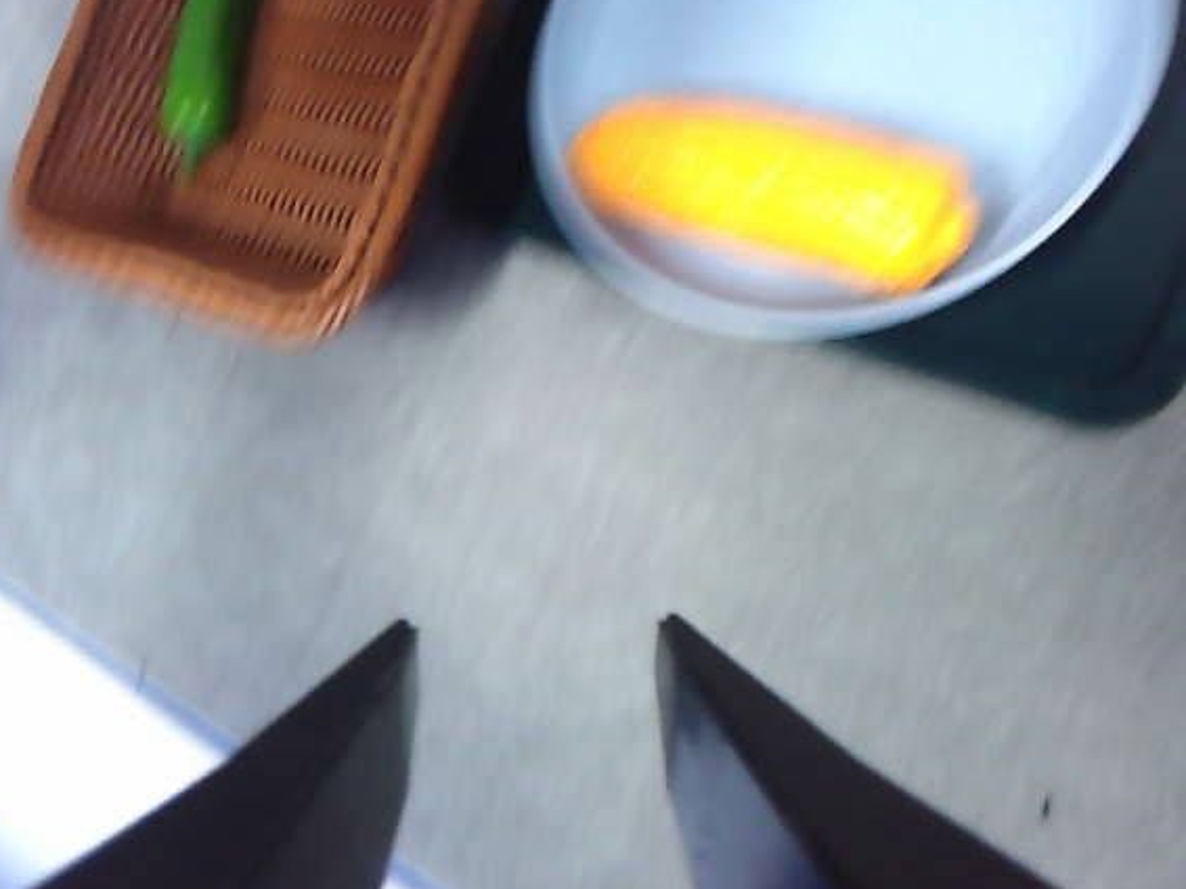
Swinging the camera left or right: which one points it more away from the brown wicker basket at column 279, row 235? right
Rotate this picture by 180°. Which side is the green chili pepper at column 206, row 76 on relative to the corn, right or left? right
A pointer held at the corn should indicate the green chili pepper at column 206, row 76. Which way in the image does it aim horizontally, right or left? left
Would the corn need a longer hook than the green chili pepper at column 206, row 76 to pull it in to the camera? no
